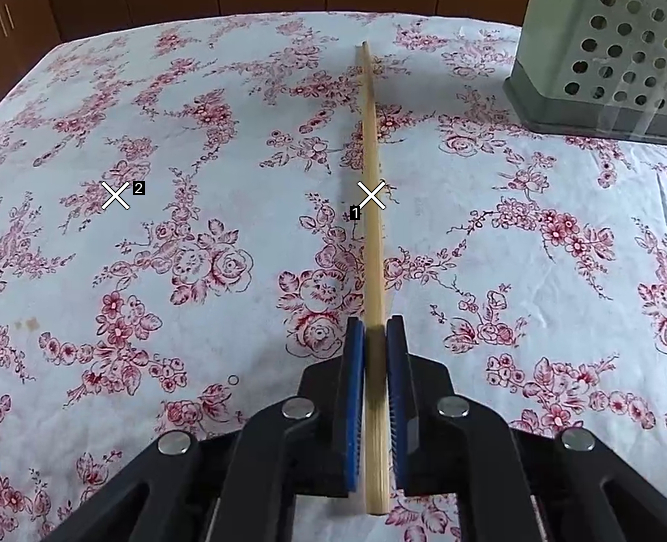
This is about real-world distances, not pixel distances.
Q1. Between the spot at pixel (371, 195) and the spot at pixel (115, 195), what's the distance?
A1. Around 12.2 centimetres.

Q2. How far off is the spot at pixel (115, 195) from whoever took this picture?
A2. Around 17.2 centimetres.

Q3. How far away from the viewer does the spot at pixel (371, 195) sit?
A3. Around 15.6 centimetres.

